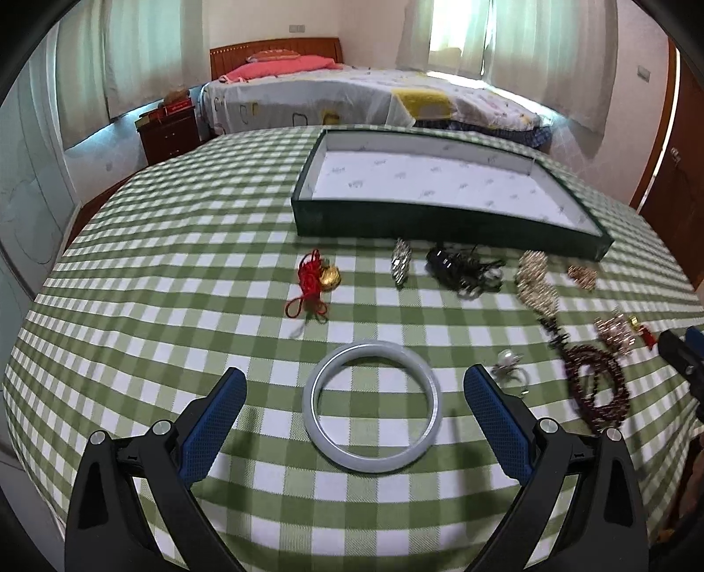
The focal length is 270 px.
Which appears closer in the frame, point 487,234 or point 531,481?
point 531,481

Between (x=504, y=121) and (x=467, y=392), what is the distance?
1.20 metres

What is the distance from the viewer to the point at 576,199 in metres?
0.24

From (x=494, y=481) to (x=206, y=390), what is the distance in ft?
0.53

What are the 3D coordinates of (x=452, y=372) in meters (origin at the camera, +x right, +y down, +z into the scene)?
(0.055, 0.043, 0.140)

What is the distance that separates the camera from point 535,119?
1021 millimetres

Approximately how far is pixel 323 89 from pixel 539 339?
2.720 ft

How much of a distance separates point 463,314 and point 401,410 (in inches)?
3.03

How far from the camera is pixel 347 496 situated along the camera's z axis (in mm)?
97

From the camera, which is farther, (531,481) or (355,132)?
(355,132)

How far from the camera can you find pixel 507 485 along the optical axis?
9.5 cm

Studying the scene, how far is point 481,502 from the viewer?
9.1 centimetres

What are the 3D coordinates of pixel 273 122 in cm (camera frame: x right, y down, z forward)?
(-33.7, -70.3, 90.3)

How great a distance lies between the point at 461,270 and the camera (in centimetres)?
18.5

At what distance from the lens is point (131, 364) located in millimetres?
131

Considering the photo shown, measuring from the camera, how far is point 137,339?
14.4 cm

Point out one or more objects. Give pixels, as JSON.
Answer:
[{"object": "bangle", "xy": [372, 406]}]

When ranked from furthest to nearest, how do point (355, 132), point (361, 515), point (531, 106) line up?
point (531, 106), point (355, 132), point (361, 515)
